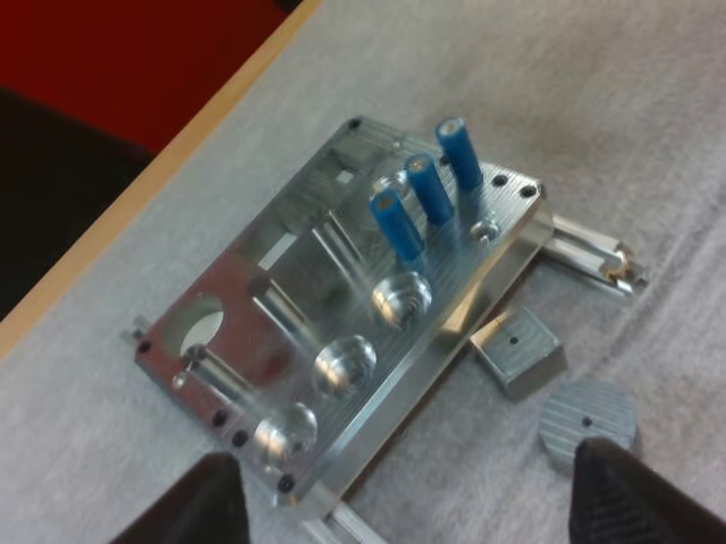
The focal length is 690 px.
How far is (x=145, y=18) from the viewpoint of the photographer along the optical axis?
0.96 meters

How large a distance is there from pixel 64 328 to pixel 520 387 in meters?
0.41

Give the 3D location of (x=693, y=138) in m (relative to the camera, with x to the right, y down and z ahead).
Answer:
(0.213, -0.098, 0.469)

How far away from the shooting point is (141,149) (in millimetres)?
1035

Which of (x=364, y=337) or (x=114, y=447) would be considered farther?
(x=114, y=447)

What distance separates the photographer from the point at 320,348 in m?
0.42

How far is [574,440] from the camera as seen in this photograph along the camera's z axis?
359 millimetres

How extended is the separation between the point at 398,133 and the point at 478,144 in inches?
2.99

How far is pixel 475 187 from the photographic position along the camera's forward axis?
0.44m

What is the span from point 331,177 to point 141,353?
0.595 ft

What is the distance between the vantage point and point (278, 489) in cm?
37.4

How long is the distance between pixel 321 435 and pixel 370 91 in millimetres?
361

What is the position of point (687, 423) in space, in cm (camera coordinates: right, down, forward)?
(16.5, 7.4, 37.0)

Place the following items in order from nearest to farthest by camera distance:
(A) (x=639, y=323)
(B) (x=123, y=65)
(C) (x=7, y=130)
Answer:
1. (A) (x=639, y=323)
2. (C) (x=7, y=130)
3. (B) (x=123, y=65)

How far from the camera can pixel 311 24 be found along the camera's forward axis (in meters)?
0.73

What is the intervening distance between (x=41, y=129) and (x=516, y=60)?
0.66 metres

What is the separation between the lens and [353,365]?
40.3 centimetres

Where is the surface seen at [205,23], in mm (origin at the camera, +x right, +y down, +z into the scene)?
(-254, -387, 1030)

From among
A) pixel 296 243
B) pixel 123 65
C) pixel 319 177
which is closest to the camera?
pixel 296 243

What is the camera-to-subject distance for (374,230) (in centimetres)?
45.4

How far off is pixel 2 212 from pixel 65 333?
1.386 feet

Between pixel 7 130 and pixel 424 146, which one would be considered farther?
pixel 7 130

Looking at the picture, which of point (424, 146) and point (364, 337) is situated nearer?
point (364, 337)
